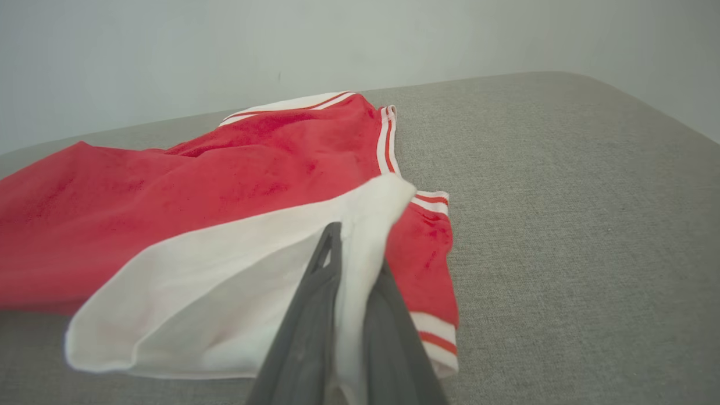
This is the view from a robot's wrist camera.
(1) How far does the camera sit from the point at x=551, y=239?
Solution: Approximately 17.1 centimetres.
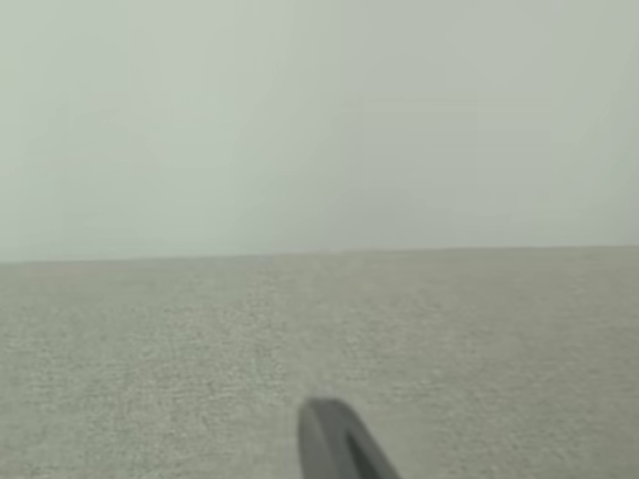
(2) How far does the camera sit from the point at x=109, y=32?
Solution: Approximately 49.0 centimetres.
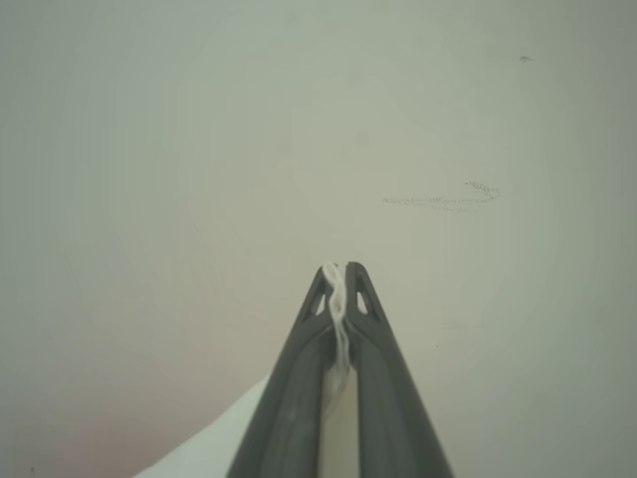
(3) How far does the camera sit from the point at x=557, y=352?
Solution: Approximately 28.4 centimetres.
